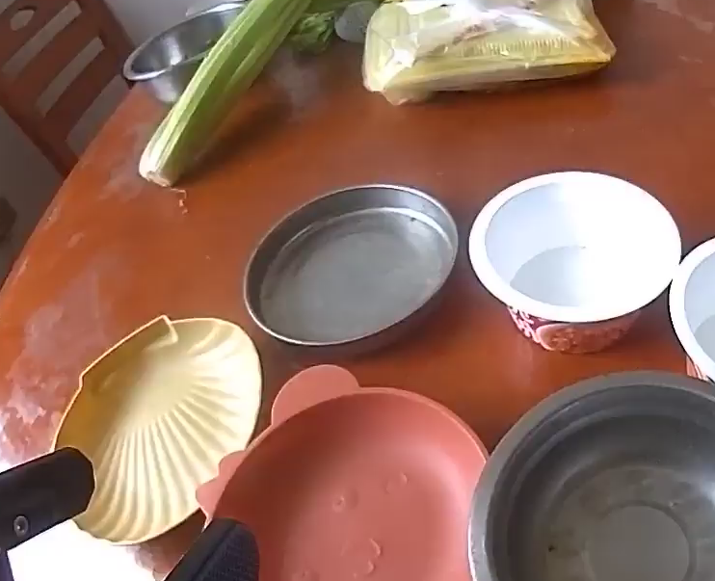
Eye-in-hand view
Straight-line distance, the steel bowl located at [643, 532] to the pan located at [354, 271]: 9.3 in.
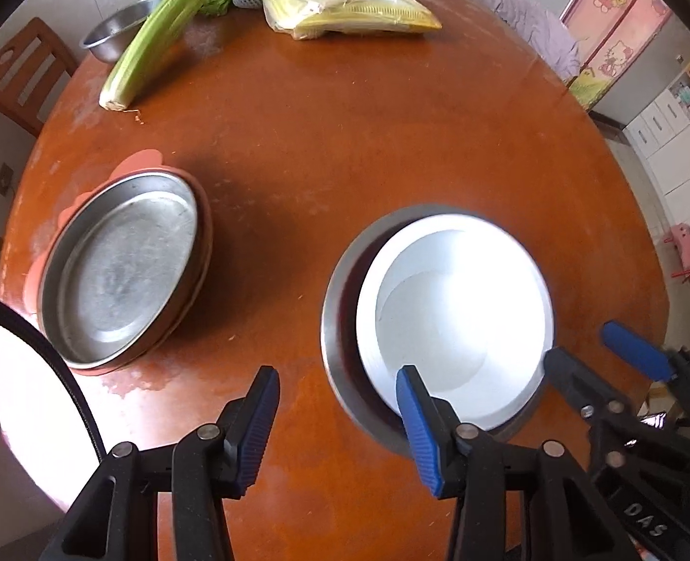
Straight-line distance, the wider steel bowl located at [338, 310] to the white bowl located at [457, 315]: 3.3 in.
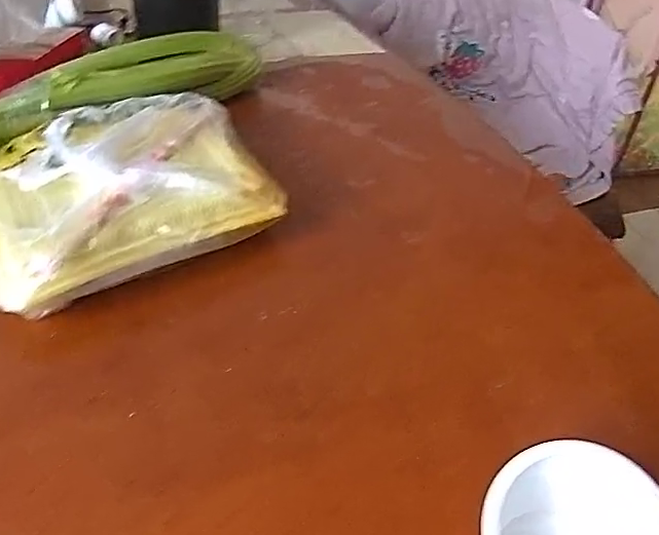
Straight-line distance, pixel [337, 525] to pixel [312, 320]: 5.8 in.
